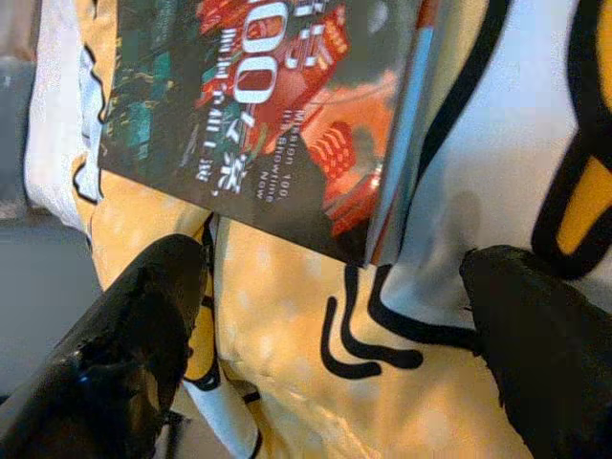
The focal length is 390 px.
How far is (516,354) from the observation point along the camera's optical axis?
77mm

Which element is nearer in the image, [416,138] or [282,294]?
[416,138]

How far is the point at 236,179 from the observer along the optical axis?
13.5 cm

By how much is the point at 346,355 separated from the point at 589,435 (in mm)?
84

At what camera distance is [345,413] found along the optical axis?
14.0 cm

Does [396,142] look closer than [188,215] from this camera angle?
Yes

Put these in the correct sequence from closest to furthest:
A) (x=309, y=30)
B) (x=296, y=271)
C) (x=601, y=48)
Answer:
1. (x=601, y=48)
2. (x=309, y=30)
3. (x=296, y=271)

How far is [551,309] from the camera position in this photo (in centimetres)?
7.0

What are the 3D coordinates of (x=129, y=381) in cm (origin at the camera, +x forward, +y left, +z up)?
(6.1, 2.8, -2.4)

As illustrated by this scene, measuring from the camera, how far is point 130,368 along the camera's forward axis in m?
0.061

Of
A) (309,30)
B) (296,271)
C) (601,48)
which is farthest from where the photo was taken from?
(296,271)

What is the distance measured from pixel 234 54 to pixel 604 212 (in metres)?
0.119

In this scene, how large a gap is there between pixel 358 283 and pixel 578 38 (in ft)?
0.289

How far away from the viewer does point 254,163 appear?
0.128m

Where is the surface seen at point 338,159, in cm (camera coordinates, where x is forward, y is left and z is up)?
(10.4, -0.9, 1.8)

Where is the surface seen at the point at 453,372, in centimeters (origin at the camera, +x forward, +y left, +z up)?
(11.1, -4.3, -4.2)

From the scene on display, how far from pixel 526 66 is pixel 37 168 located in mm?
1002

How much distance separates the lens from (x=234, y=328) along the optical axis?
0.198 meters

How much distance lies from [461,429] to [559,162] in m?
0.075

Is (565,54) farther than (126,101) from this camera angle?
No

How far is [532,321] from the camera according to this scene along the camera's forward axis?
0.073 meters

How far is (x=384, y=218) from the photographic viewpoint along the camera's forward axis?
10.2 cm

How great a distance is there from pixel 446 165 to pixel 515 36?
35 millimetres
